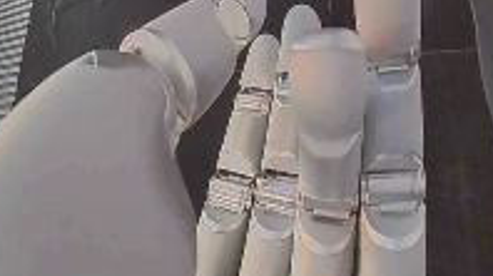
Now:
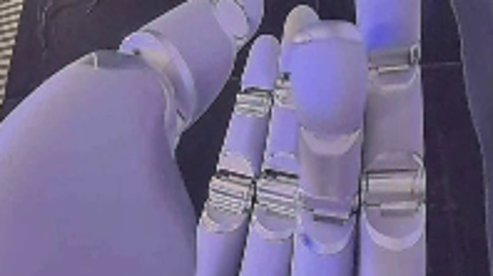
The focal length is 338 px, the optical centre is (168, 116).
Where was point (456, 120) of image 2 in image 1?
[470, 107]
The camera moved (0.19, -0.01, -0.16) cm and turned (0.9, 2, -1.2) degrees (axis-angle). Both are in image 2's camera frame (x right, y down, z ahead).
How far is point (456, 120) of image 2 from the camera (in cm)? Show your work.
Same point in image 1: (470, 107)
Lens distortion: too large to triangulate
Depth ~ 54.4 cm
